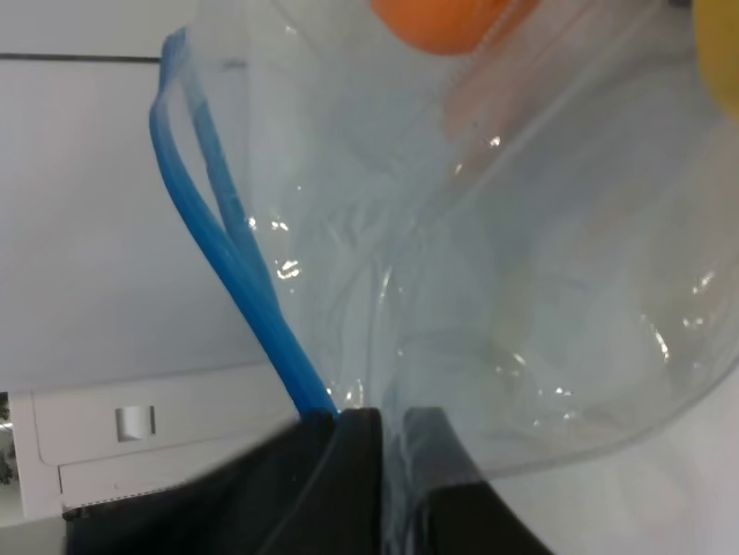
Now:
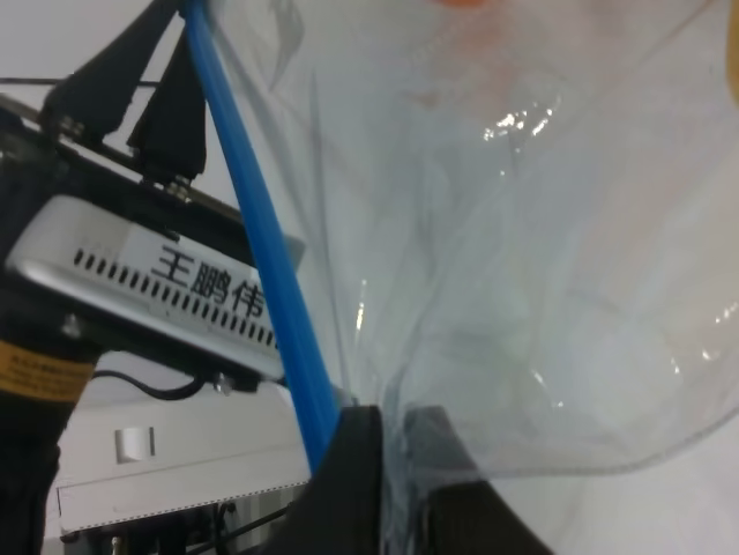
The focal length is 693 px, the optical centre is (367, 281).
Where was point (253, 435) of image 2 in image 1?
[254, 414]
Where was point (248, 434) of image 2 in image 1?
[249, 413]
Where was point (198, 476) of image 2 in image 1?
[199, 455]
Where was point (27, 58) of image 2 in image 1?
[25, 32]
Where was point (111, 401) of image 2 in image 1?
[112, 380]
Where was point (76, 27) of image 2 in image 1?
[75, 0]
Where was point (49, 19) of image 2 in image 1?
out of view
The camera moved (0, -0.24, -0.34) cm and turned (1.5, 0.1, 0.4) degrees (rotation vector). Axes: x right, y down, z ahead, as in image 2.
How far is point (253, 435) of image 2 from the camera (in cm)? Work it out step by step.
Match in image 1: (254, 414)
Lens distortion: small
Without the rotation = (254, 414) rotated by (-1.5, -0.1, -0.4) degrees = (253, 434)
Parallax in y = 434 - 435 = -1 px, too small to triangulate
Depth by eye ≈ 118.6 cm
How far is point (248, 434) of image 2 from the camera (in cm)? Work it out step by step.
Match in image 1: (249, 413)
Lens distortion: small
Without the rotation = (249, 413) rotated by (-1.5, -0.1, -0.4) degrees = (248, 433)
Parallax in y = 433 - 434 = -1 px, too small to triangulate
Depth by eye ≈ 118.0 cm
